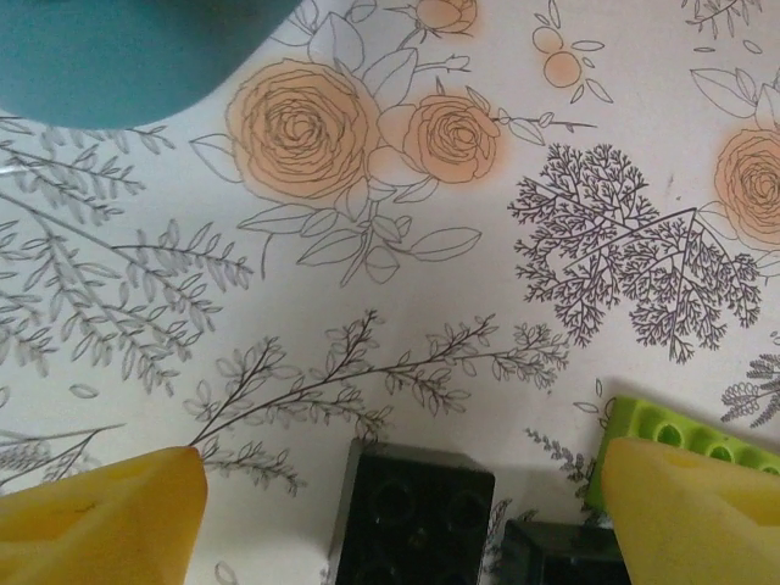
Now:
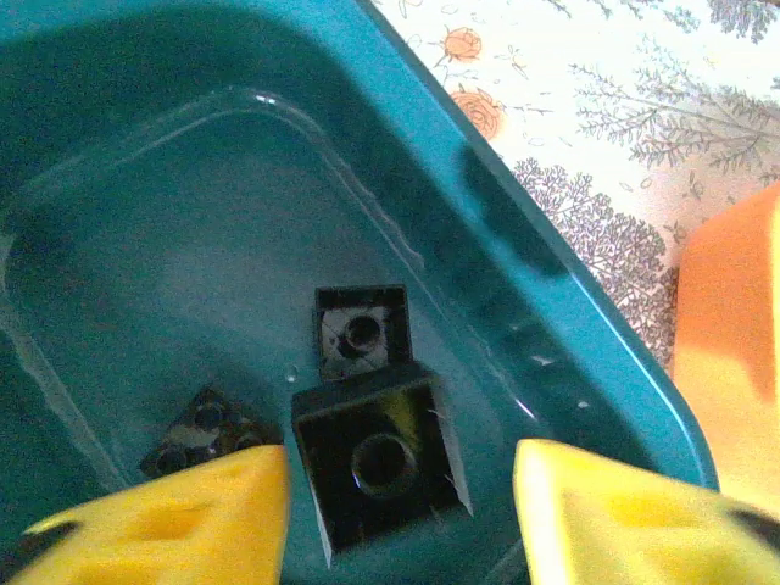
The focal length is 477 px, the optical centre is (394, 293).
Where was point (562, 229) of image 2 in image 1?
out of view
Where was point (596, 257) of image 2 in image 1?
out of view
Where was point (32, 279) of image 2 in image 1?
out of view
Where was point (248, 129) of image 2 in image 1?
out of view
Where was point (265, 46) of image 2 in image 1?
out of view
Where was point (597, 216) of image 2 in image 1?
out of view
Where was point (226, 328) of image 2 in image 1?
out of view
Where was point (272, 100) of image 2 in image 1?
out of view
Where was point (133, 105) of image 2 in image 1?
out of view
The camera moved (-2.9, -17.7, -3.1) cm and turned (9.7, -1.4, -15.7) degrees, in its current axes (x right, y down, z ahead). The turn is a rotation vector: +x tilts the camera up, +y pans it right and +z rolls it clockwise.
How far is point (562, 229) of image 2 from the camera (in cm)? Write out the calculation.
Same point in image 1: out of view, so can't triangulate
Depth ≈ 21.7 cm
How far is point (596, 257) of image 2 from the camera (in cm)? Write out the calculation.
Same point in image 1: out of view, so can't triangulate
Depth ≈ 21.7 cm
